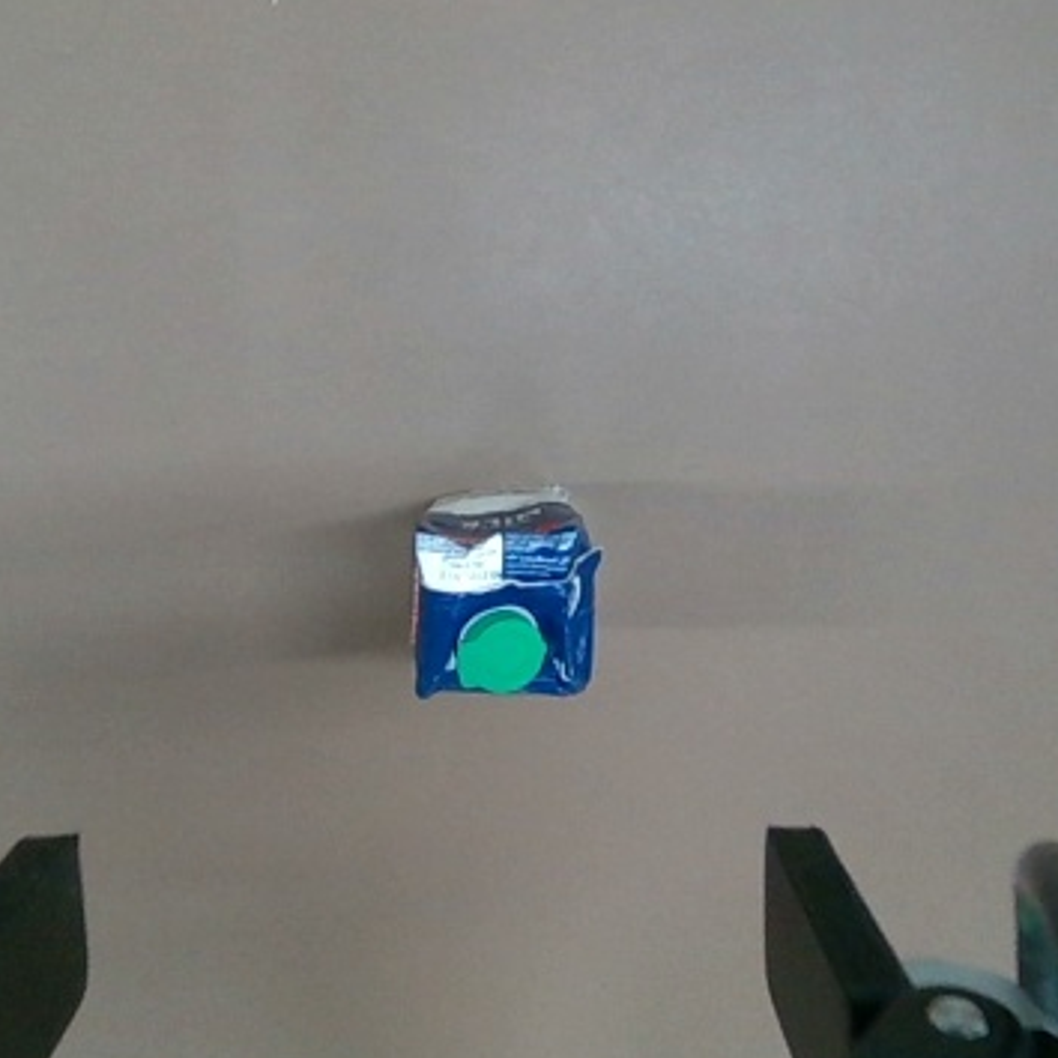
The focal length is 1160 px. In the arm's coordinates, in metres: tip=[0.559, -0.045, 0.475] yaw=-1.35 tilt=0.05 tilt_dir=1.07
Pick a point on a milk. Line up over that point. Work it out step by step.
Milk: pixel (500, 599)
Spot straight below the gripper: (507, 469)
Offset right in the image ≈ 0.002 m
Offset up in the image ≈ -0.029 m
Image right, in the arm's axes = (cos(yaw), sin(yaw)) = (cos(-1.35), sin(-1.35)) = (0.219, -0.976)
Image up, in the arm's axes = (-sin(yaw), cos(yaw)) = (0.976, 0.219)
Move = offset right × image right + offset up × image up = 0.002 × (0.219, -0.976) + (-0.029) × (0.976, 0.219) = (-0.028, -0.008) m
New position = tip + move = (0.559, -0.045) + (-0.028, -0.008) = (0.531, -0.053) m
Distance to move = √((-0.028)² + (-0.008)²) = 0.029 m
Already lined up (within 0.02 m)? 0.029 ≥ 0.02, so no
